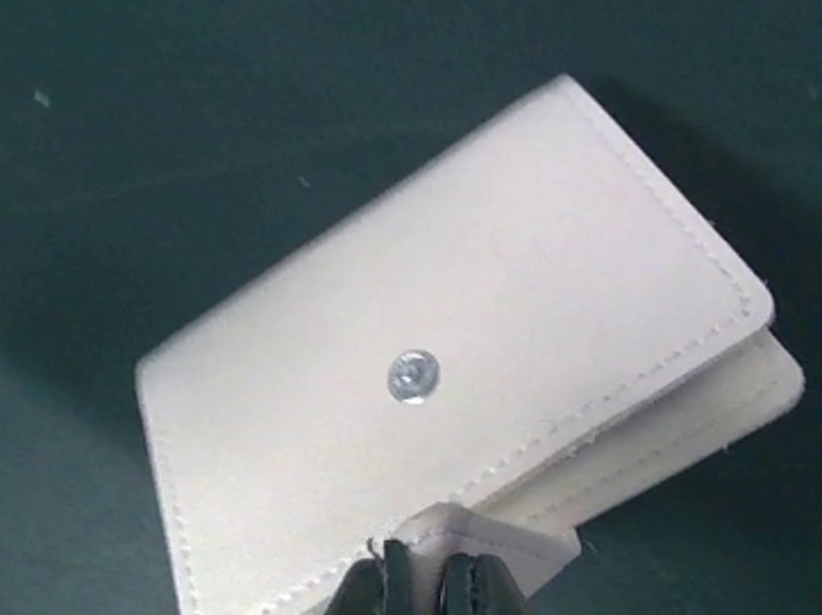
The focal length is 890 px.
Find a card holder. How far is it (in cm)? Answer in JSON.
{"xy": [523, 339], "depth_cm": 13.9}
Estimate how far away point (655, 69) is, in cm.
18.0
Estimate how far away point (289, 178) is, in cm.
19.9
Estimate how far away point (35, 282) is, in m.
0.21
